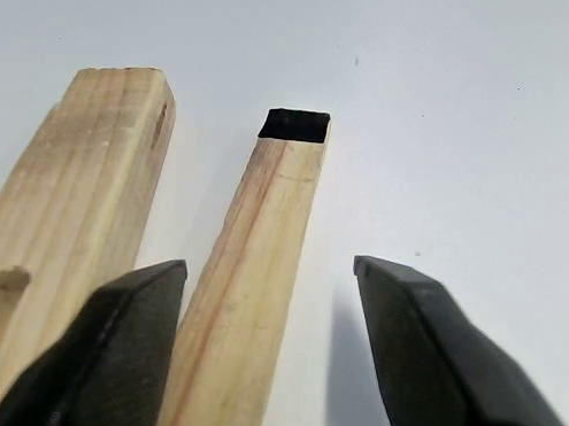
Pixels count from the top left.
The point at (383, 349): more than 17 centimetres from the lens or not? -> no
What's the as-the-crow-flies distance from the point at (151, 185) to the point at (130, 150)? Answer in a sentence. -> The estimated distance from the point at (130, 150) to the point at (151, 185) is 1.7 centimetres.
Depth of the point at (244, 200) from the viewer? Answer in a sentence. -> The camera is separated from the point at (244, 200) by 12.2 centimetres.
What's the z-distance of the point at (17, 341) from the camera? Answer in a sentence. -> The camera sees the point at (17, 341) at a depth of 8.8 centimetres.
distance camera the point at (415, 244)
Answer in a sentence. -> Relative to the camera, the point at (415, 244) sits at a depth of 13.3 centimetres.
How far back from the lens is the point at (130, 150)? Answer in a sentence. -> The camera's distance to the point at (130, 150) comes out to 12.8 centimetres.
